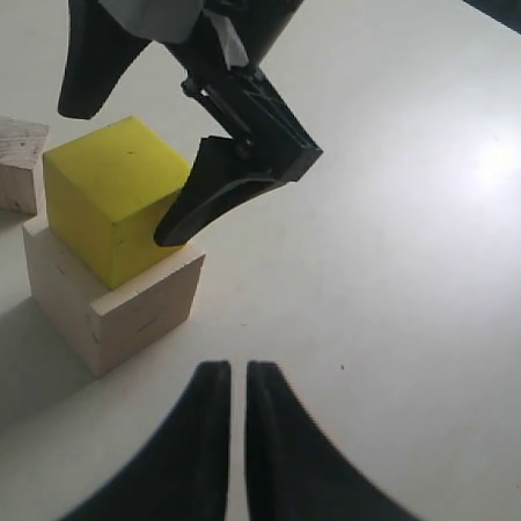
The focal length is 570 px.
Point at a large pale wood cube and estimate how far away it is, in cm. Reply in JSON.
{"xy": [105, 323], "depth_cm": 32.3}
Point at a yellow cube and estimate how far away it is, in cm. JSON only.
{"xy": [114, 180], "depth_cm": 29.5}
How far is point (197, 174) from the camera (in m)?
0.281
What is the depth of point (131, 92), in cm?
56.2
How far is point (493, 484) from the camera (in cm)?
38.7
